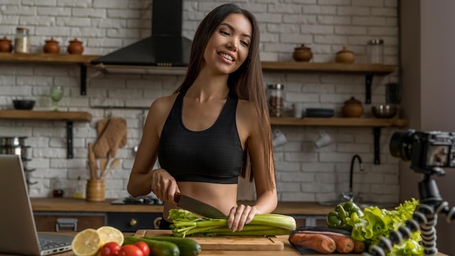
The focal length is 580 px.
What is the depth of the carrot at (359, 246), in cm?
177.6
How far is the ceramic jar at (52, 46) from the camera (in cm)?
451.2
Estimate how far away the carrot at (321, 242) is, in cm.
176.1
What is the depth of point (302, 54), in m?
4.598
